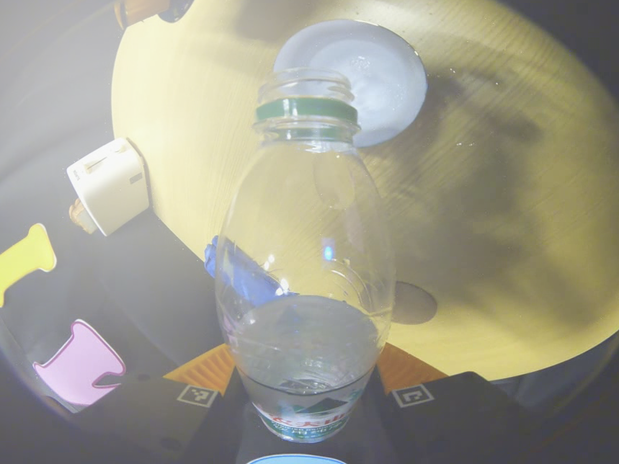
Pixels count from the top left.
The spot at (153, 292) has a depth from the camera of 38.4 centimetres.
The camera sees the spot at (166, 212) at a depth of 44.6 centimetres.
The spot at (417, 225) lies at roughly 17.6 centimetres from the camera.
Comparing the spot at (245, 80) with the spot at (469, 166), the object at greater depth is the spot at (245, 80).
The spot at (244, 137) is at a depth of 20.3 centimetres.
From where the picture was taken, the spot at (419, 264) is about 20.3 centimetres away.
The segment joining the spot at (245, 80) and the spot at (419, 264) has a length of 25.2 centimetres.
